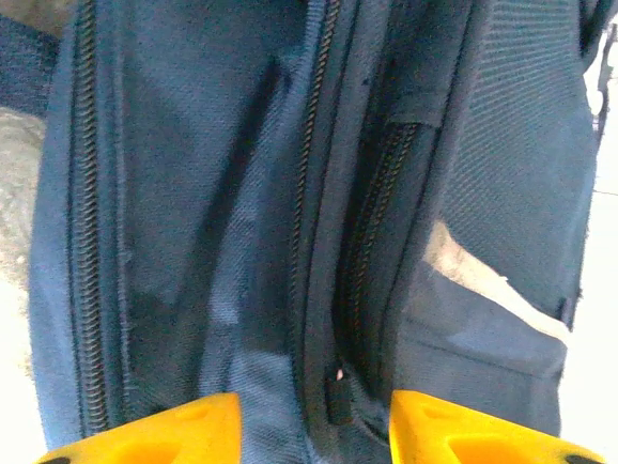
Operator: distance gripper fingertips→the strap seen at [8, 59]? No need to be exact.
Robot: 126 millimeters.
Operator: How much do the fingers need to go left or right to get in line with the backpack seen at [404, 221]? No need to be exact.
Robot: Right 21 millimeters.
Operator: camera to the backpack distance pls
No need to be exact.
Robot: 94 millimeters.
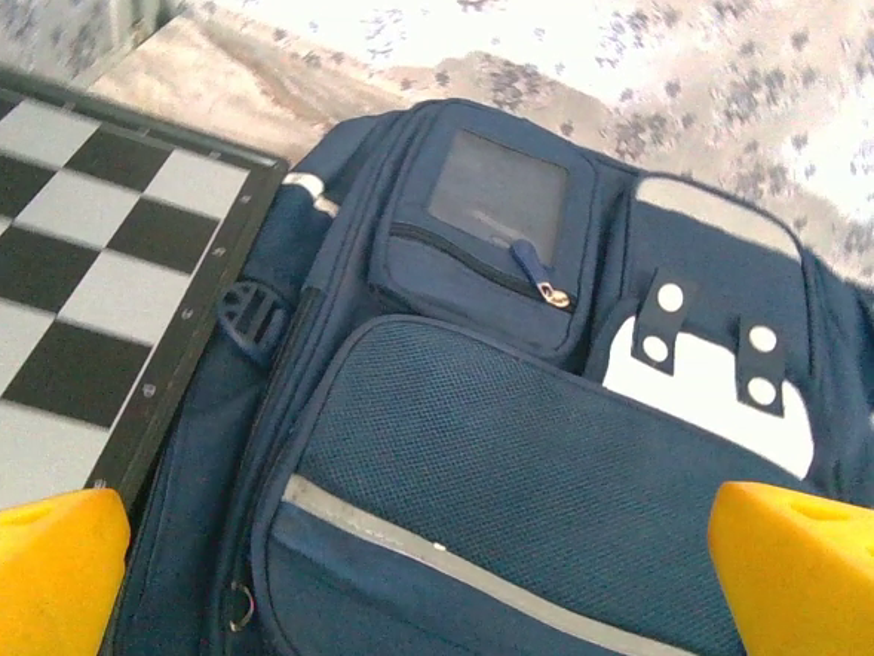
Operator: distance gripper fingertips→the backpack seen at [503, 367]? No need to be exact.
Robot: 174 millimeters.
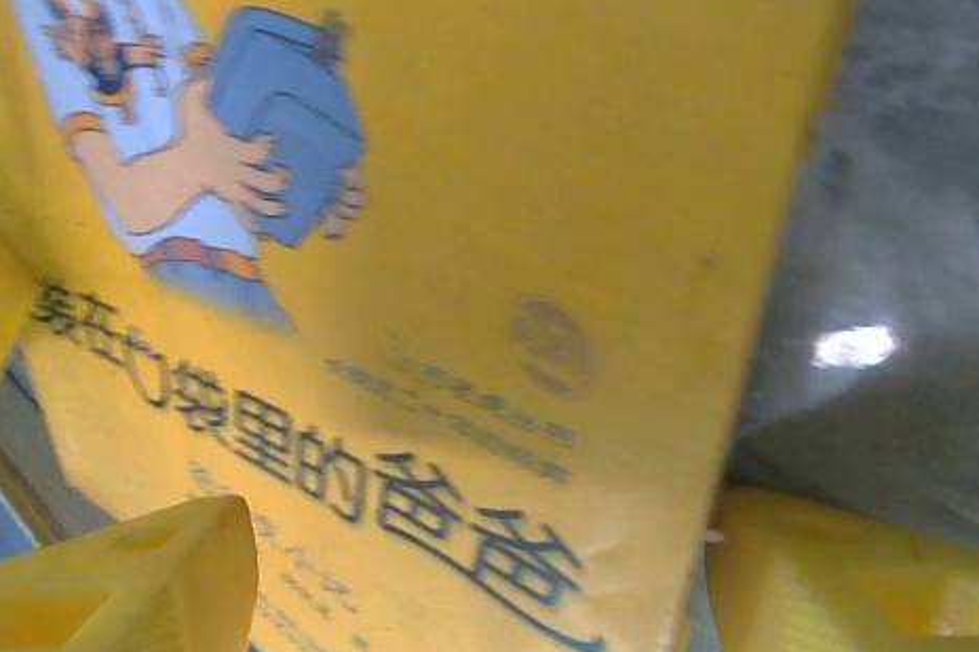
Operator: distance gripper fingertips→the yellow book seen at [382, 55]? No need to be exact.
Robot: 54 millimeters.
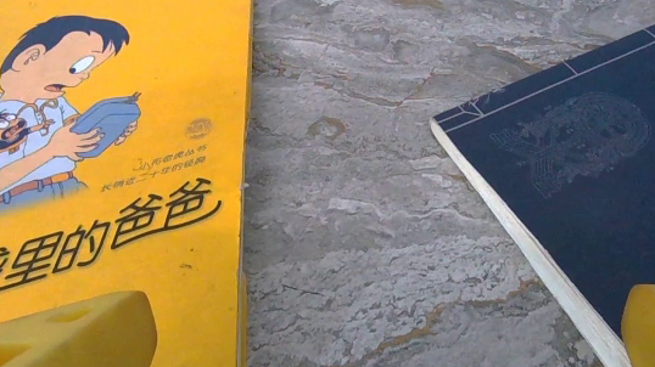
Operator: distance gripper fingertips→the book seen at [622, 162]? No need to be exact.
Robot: 121 millimeters.
